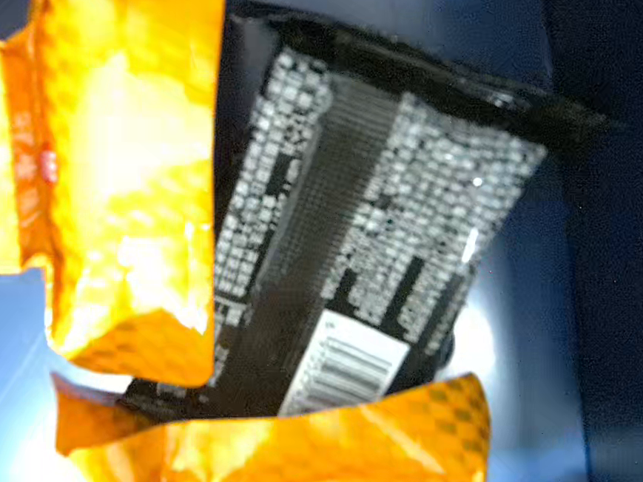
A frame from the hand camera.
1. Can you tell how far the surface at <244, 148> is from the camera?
Maybe 7.6 cm.
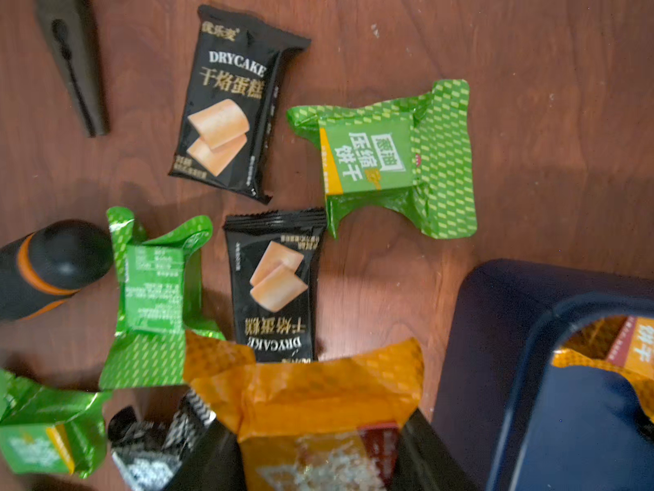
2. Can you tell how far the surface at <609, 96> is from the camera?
Maybe 13.9 cm.
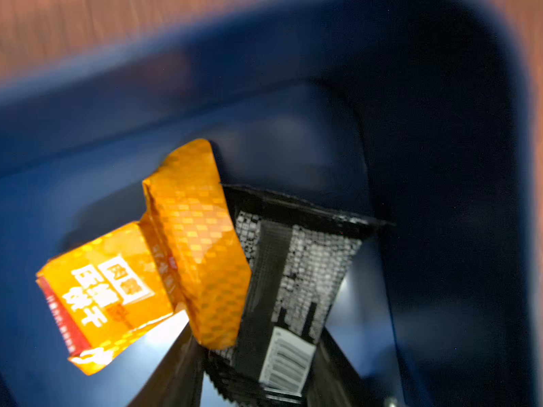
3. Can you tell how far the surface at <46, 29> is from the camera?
Maybe 7.7 cm.
